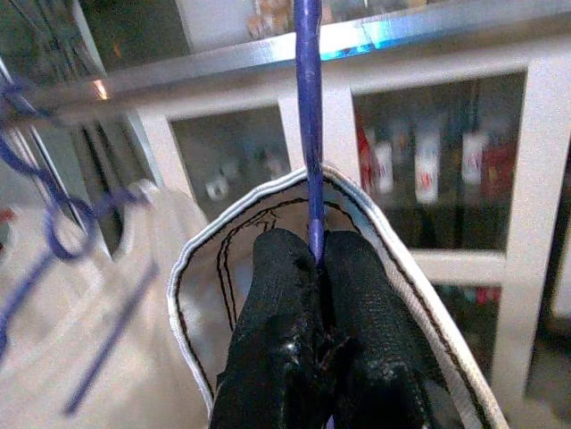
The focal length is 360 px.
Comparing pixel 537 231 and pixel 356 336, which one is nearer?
pixel 356 336

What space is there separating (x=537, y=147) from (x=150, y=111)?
70.8 centimetres

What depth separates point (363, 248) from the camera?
0.269 feet

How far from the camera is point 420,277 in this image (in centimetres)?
8.8

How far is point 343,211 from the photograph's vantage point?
99 millimetres

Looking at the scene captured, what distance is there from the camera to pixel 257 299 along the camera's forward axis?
68 mm

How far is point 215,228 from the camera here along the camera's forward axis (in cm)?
10.9

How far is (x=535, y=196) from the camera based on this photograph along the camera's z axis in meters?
0.56

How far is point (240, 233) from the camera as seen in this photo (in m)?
0.12

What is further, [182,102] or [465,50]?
[182,102]

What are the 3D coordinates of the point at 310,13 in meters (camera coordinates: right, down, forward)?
(0.005, -0.042, 0.076)

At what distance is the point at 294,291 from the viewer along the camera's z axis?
67 millimetres

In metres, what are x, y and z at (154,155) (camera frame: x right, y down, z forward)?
(-0.296, -0.125, 0.812)

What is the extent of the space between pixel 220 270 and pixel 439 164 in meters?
0.64

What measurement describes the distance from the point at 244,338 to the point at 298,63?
0.189ft

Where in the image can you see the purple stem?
[310,107]

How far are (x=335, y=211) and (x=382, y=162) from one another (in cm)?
64.7

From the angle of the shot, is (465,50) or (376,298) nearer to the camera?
(376,298)
